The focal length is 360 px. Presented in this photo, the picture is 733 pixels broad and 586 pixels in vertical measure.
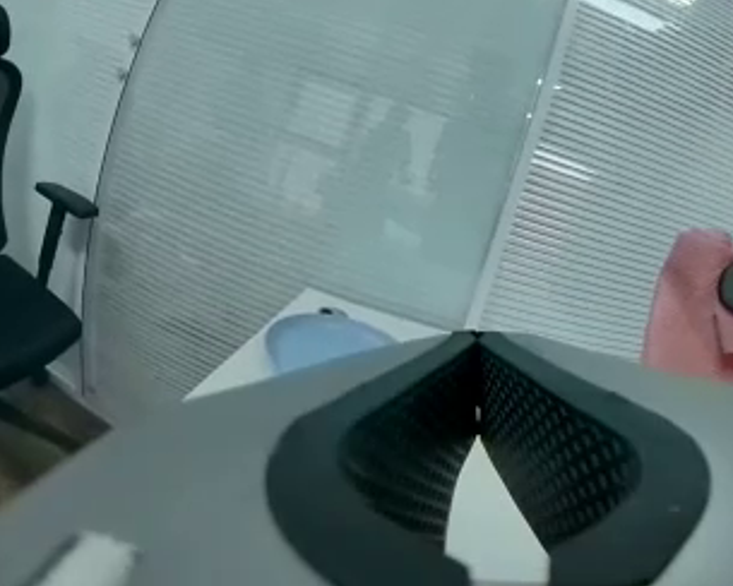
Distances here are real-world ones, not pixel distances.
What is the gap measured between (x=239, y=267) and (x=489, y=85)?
799 millimetres

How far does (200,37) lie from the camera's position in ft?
2.71

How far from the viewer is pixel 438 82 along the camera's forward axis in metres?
0.76

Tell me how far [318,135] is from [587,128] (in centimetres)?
68.8

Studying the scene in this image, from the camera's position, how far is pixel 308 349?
696 millimetres

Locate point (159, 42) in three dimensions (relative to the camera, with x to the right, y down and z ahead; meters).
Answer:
(-0.632, -0.627, 0.851)

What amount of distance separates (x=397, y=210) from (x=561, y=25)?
0.65m

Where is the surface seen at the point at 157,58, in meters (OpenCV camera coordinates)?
(-0.631, -0.582, 0.867)

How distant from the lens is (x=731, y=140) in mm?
640

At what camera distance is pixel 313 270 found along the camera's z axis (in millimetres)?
964

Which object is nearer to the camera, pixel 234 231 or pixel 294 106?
pixel 294 106

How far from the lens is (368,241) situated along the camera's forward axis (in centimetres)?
91.4

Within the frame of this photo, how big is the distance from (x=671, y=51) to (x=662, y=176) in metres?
0.38

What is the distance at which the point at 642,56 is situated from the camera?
0.62m

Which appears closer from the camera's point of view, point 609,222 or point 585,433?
point 585,433

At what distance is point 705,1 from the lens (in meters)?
0.51

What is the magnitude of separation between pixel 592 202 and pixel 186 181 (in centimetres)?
107.5

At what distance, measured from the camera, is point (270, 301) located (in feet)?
3.33

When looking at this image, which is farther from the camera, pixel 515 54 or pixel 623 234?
pixel 623 234

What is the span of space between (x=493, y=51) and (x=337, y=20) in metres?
0.41

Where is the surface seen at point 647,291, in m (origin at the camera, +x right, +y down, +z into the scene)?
(0.754, 0.050, 0.833)
